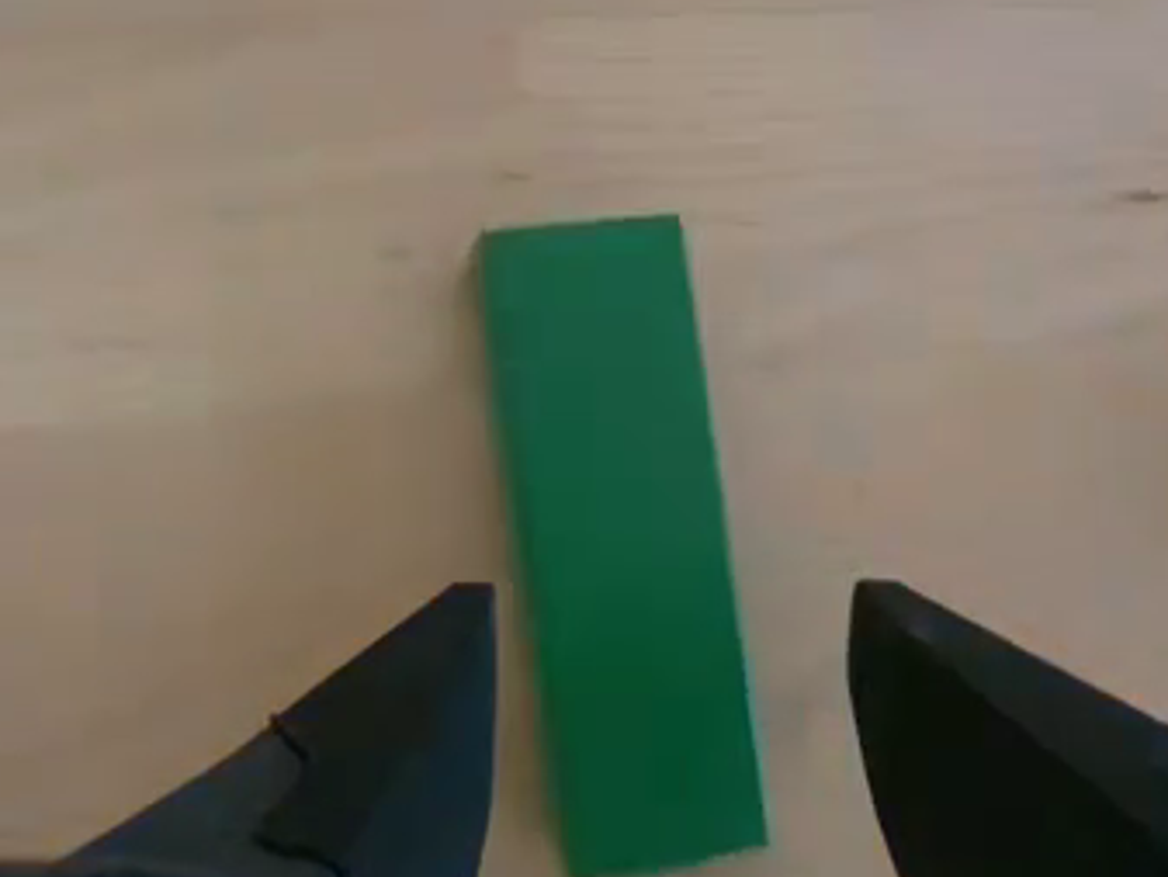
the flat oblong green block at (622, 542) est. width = 0.023 m
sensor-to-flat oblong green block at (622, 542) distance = 0.118 m
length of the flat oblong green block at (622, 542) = 0.070 m
